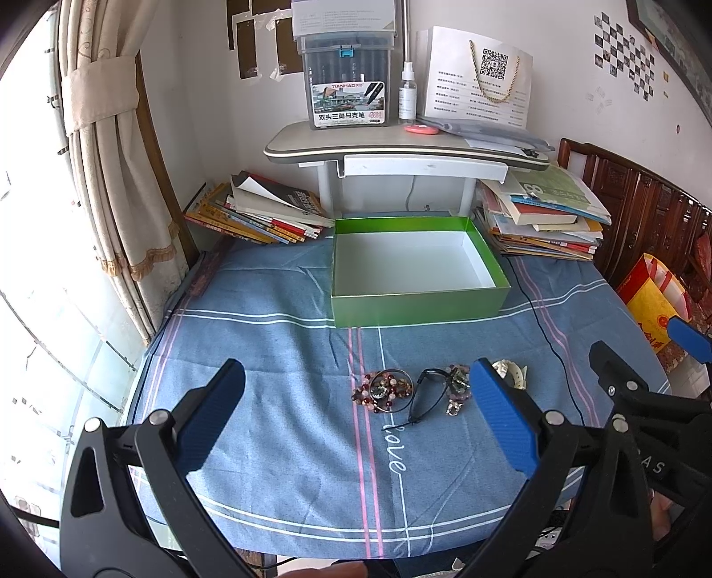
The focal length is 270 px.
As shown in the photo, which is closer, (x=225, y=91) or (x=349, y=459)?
(x=349, y=459)

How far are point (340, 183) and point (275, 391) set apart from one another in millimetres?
510

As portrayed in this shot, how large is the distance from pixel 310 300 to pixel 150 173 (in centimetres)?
35.6

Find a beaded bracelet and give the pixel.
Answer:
[383,389]

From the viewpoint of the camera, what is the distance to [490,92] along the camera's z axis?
1.269ft

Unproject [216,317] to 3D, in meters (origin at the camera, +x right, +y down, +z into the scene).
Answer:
(-0.249, 0.061, 0.442)

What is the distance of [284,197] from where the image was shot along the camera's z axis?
1.853ft

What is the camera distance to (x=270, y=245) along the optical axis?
578 mm

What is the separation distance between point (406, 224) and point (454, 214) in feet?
0.73

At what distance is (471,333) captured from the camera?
40.5cm

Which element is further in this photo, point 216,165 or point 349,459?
point 216,165

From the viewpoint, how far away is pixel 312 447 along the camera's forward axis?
289 mm

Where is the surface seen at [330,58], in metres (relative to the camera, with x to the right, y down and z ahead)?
(-0.041, -0.363, 0.330)

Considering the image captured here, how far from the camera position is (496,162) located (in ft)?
1.12

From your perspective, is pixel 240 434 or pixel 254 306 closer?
pixel 240 434

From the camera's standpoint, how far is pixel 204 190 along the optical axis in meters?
0.56

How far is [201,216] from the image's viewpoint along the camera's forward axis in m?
0.50

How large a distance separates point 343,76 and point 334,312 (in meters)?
0.38
